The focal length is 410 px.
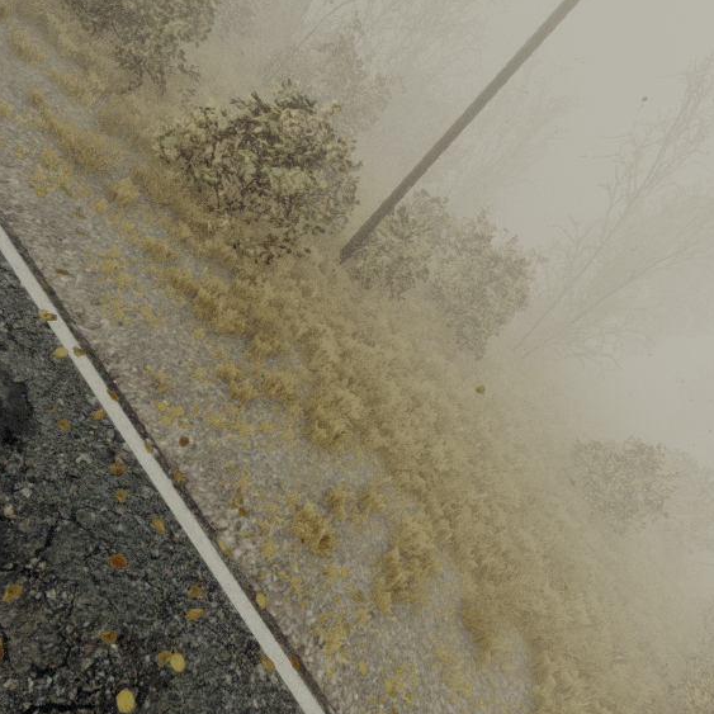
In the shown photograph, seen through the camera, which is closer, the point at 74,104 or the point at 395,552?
the point at 395,552

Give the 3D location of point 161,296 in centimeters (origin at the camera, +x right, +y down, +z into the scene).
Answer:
(-292, -91, 612)

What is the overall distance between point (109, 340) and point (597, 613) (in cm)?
1080

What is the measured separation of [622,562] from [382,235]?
11.8 m

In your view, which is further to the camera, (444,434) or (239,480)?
(444,434)

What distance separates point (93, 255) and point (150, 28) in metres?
6.40

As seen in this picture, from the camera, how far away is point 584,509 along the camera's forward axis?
11.7 metres

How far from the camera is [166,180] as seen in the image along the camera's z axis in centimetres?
723

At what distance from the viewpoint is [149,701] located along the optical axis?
10.1 ft

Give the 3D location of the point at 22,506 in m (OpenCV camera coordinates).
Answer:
(-2.70, 1.21, 3.30)

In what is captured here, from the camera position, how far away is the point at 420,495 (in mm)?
7541

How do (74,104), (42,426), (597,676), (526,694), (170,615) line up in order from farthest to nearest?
(74,104), (597,676), (526,694), (42,426), (170,615)

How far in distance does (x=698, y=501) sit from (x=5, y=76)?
2329 centimetres

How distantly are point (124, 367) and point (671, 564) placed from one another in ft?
58.6

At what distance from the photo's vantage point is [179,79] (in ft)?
37.0

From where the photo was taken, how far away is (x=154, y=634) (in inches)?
132

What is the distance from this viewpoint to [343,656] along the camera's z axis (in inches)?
178

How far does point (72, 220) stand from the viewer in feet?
19.3

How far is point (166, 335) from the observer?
5.71 m

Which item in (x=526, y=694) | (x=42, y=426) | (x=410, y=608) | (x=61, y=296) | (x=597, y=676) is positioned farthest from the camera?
(x=597, y=676)

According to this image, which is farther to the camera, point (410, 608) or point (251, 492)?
point (410, 608)

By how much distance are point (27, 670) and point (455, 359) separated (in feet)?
38.1

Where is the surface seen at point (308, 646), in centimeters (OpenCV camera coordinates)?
(-51, 309, 433)
